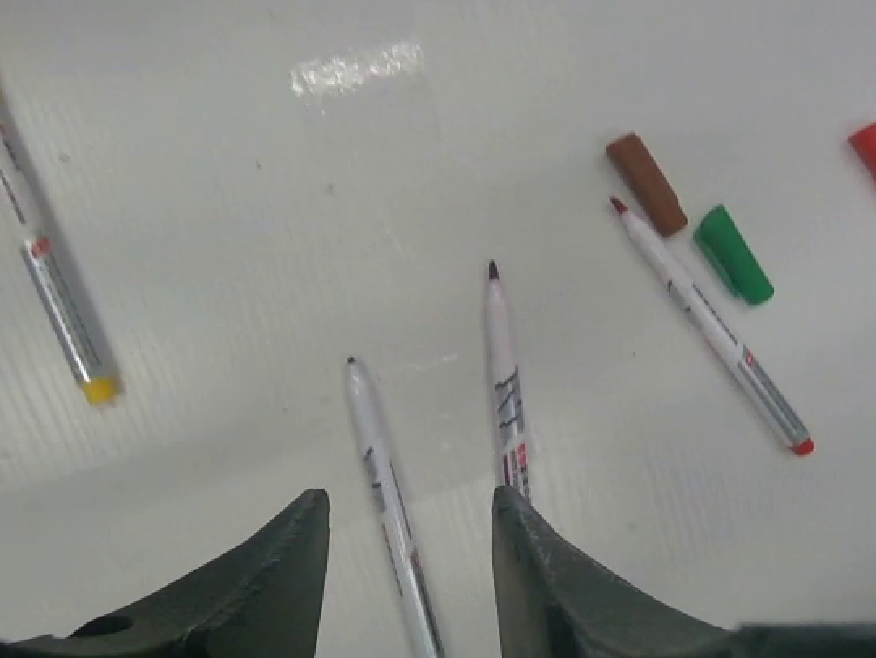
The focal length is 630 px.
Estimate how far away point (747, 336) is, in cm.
25.6
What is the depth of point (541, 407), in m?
0.24
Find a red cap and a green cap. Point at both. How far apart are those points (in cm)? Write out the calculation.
Red cap: at (875, 141), depth ≈ 24.9 cm
Green cap: at (716, 235), depth ≈ 24.1 cm
Gap in the image plane ≈ 7.9 cm
Depth gap = 24.9 - 24.1 = 0.8 cm
Distance = sqrt(gap in the image plane^2 + depth gap^2) = sqrt(7.9^2 + 0.8^2) = 7.9 cm
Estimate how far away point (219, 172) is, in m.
0.21
